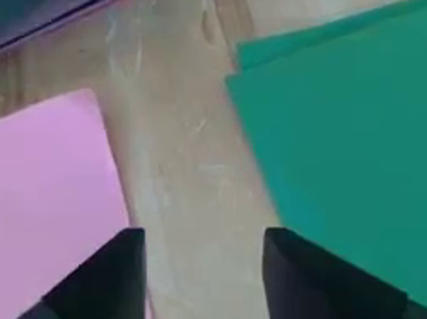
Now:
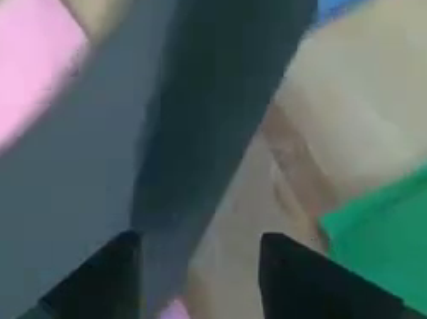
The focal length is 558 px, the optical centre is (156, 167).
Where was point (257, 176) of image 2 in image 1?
[190, 0]
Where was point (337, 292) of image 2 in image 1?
on the gripper
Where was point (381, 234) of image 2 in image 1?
[286, 69]
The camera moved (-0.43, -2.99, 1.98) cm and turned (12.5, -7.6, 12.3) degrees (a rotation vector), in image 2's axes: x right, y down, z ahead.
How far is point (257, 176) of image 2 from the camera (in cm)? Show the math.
In image 1: (190, 0)
Lens distortion: small
Corrected for the turn = (190, 0) rotated by (-12.5, 7.6, -12.3) degrees = (239, 113)
Disparity in y = 113 - 176 = -63 px
Pixels from centre = 113 - 167 = -54 px
Depth = (focal length * move down - pixels from centre * move ahead) / disparity = (558 * (-2.99) - (-54) * 1.98) / (-63) = (-1668.42 - (-106.92)) / (-63) = -1561.5 / (-63) = 24.8 cm
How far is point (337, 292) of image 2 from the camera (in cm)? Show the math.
In image 1: it moves with the camera, so can't triangulate
Depth ~ 7.7 cm
